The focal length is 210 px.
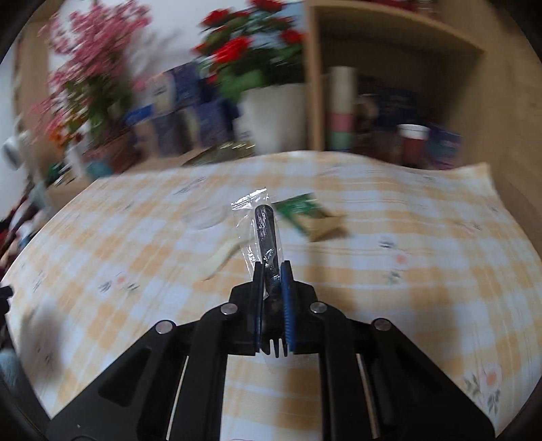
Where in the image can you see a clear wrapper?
(266, 223)

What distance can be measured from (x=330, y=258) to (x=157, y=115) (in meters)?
0.771

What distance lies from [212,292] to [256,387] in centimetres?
10.0

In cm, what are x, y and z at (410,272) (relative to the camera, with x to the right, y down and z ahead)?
(14.5, 5.7, 17.6)

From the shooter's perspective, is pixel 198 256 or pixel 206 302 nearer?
pixel 206 302

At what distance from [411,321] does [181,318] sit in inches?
8.09

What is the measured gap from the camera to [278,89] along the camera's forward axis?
0.364 metres

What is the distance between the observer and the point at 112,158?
0.616 meters

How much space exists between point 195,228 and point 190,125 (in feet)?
1.798

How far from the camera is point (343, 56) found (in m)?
0.512

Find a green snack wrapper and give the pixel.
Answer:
(305, 213)

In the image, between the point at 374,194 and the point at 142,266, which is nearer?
the point at 142,266

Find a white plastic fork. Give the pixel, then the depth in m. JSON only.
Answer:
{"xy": [216, 259], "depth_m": 0.221}

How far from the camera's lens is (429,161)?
425 millimetres

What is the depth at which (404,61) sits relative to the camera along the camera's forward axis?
0.451 meters

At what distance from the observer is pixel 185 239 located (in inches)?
10.03

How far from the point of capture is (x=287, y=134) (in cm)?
44.4

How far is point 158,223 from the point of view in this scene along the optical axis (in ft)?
0.951

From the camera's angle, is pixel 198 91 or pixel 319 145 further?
pixel 198 91

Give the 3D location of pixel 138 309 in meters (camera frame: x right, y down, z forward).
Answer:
(-0.136, 0.094, 0.166)
